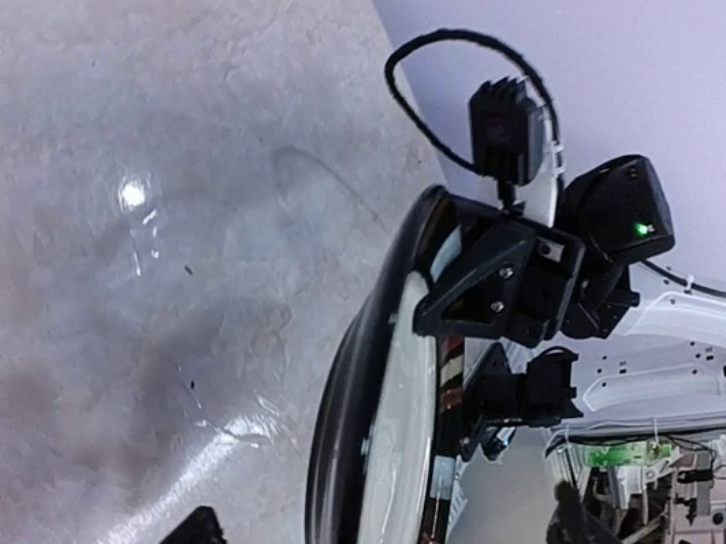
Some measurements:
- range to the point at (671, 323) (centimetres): 37
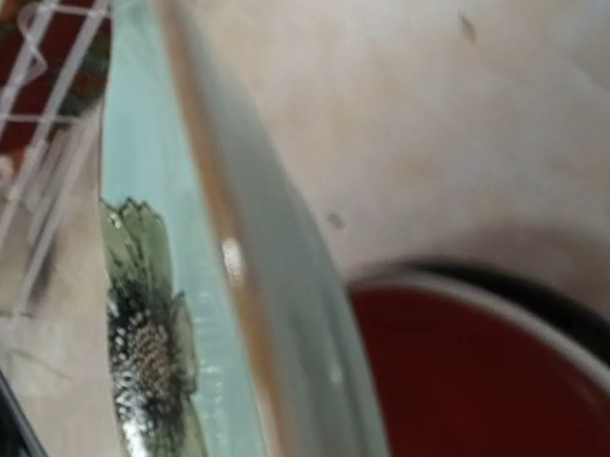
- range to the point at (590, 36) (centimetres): 18
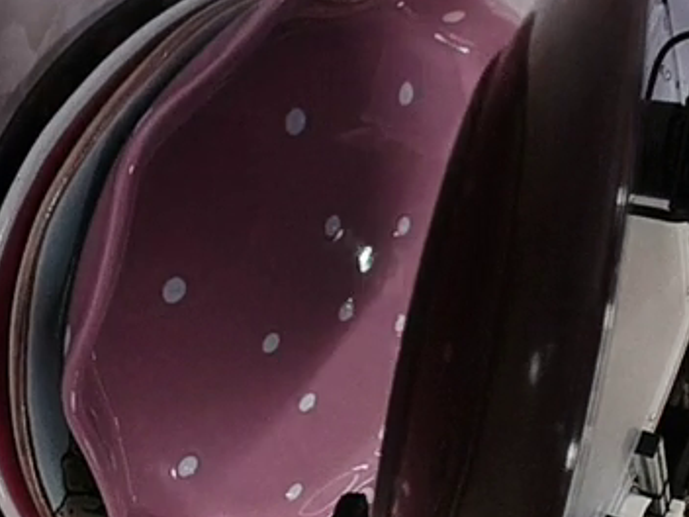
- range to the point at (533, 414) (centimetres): 6
